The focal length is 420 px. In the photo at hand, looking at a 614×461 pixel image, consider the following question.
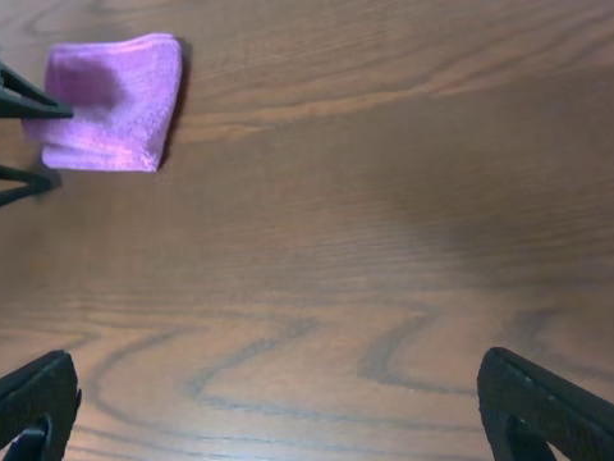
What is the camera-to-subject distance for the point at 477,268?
11.79 inches

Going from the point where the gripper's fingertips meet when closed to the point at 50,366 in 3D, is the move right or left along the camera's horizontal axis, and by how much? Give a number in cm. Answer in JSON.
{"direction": "left", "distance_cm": 4.6}

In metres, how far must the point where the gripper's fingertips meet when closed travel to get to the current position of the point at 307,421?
0.217

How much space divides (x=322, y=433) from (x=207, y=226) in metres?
0.189

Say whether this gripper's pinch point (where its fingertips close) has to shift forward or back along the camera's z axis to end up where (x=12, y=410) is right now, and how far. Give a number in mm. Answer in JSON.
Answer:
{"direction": "back", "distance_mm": 24}

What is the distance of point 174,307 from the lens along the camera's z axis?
34.0 cm

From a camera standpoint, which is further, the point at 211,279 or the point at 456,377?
the point at 211,279

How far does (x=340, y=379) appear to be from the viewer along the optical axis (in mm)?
293

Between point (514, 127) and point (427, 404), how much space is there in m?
0.213

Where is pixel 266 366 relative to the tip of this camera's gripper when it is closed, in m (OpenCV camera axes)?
(-0.022, 0.067, 0.212)

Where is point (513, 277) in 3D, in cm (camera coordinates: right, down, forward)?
(13.9, 3.2, 29.2)

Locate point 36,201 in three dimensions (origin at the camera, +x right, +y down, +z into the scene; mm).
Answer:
(-290, -31, 419)

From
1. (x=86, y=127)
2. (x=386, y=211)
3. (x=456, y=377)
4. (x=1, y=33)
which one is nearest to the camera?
(x=456, y=377)

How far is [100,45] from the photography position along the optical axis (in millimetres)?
433

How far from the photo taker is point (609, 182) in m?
0.300

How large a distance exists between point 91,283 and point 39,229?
0.327 ft

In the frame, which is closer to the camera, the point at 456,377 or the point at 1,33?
the point at 456,377

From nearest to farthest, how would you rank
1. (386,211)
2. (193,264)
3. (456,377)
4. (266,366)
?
(456,377) < (266,366) < (386,211) < (193,264)

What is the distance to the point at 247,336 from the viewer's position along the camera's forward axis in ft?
1.043

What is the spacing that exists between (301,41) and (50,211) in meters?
0.310

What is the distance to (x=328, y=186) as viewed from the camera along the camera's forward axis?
34.7cm

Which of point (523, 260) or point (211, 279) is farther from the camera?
point (211, 279)

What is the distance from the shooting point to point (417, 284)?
304mm

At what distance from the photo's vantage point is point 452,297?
29.6cm

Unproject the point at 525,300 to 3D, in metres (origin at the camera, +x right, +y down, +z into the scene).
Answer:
(0.143, 0.046, 0.286)

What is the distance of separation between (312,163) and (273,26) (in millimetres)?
171

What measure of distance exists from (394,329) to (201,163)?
226 mm
